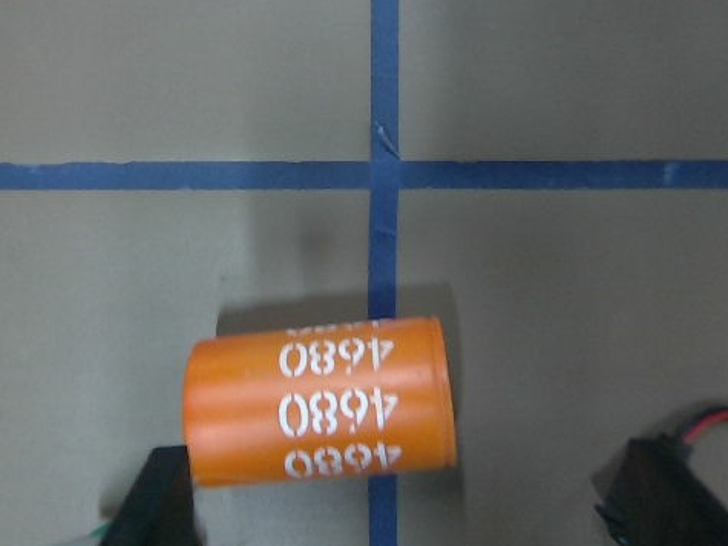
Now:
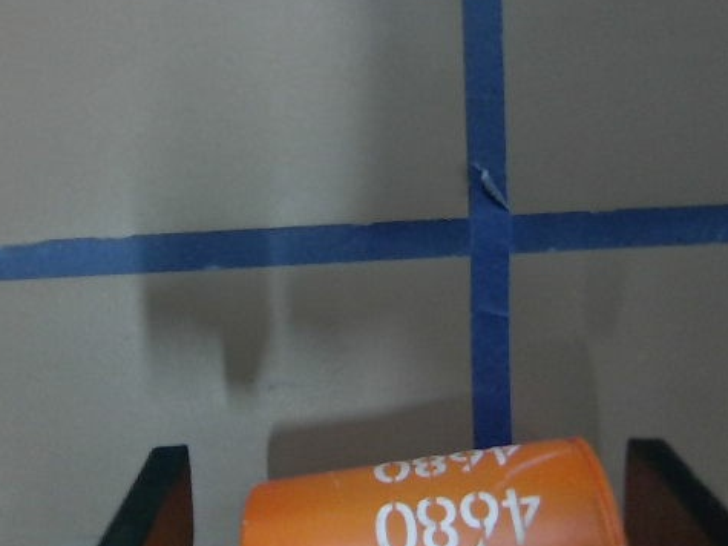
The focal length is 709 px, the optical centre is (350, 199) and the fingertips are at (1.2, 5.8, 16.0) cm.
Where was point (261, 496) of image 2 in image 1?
[203, 346]
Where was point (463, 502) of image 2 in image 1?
[342, 345]
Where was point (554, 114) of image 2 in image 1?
[432, 90]
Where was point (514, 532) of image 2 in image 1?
[372, 362]
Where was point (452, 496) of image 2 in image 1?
[333, 337]
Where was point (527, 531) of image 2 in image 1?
[382, 362]
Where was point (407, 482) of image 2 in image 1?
[307, 336]
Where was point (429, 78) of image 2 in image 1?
[346, 60]
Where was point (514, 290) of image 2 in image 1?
[400, 216]
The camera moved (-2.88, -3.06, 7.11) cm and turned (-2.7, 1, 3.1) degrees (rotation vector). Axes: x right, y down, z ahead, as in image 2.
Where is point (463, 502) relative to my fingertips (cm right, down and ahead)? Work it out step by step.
In image 1: (342, 345)
Lens distortion: small
Without the rotation = (342, 345) rotated by (2.7, -1, -3.1) degrees = (337, 311)
Disparity in y = 311 - 502 = -191 px
Pixels from centre = 311 - 199 = 112 px
Depth = (focal length * move down - pixels from centre * move ahead) / disparity = (709 * (-3.06) - 112 * 7.11) / (-191) = (-2169.54 - 796.32) / (-191) = -2965.86 / (-191) = 15.5 cm
Right of the camera = (x - centre x) * depth / focal length = (463 - 350) * 15.5 / 709 = 2.5 cm
Down from the camera = (y - centre y) * depth / focal length = (502 - 199) * 15.5 / 709 = 6.6 cm
Offset = (right, down, depth) - fingertips = (2.5, 6.6, 15.5) - (1.2, 5.8, 16.0) = (1.3, 0.8, -0.5) cm
Between the fingers? yes
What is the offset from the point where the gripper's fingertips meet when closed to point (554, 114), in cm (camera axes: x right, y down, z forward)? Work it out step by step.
In image 1: (432, 90)
Lens distortion: small
Without the rotation = (432, 90) rotated by (2.7, -1, -3.1) degrees = (413, 52)
Disparity in x = 413 - 554 = -141 px
Pixels from centre = 413 - 350 = 63 px
Depth = (focal length * move right - pixels from centre * move ahead) / disparity = (709 * (-2.88) - 63 * 7.11) / (-141) = (-2041.92 - 447.93) / (-141) = -2489.85 / (-141) = 17.7 cm
Right of the camera = (x - centre x) * depth / focal length = (554 - 350) * 17.7 / 709 = 5.1 cm
Down from the camera = (y - centre y) * depth / focal length = (114 - 199) * 17.7 / 709 = -2.1 cm
Offset = (right, down, depth) - fingertips = (5.1, -2.1, 17.7) - (1.2, 5.8, 16.0) = (3.9, -7.9, 1.7) cm
Between the fingers? no
